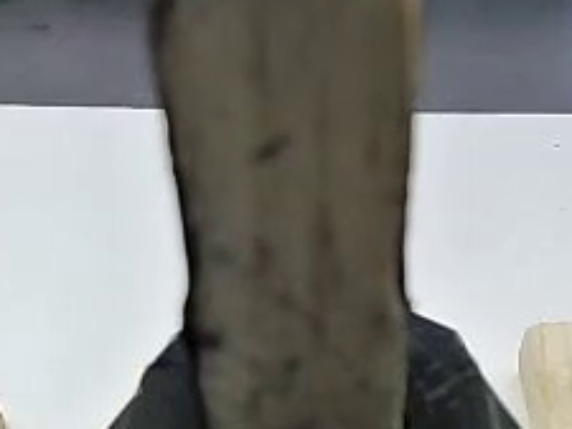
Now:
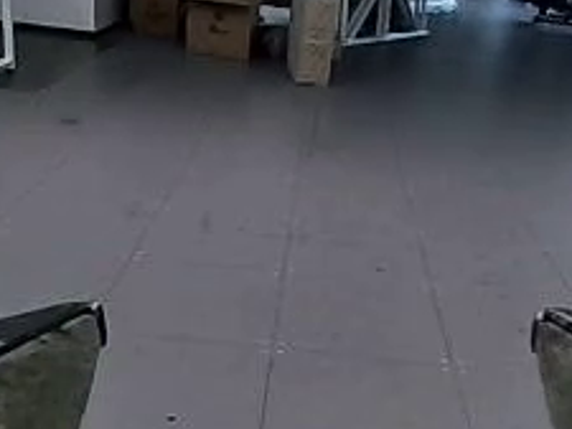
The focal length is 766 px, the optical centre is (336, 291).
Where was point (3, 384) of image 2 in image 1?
on the gripper
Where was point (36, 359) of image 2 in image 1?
on the gripper
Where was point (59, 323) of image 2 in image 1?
on the gripper
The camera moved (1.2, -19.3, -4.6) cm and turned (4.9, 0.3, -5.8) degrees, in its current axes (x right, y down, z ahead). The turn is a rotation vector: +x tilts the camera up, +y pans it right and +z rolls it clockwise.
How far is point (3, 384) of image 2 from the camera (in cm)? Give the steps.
Match in image 1: it moves with the camera, so can't triangulate
Depth by eye ≈ 7.5 cm
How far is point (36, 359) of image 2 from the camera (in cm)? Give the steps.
Match in image 1: it moves with the camera, so can't triangulate
Depth by eye ≈ 8.2 cm
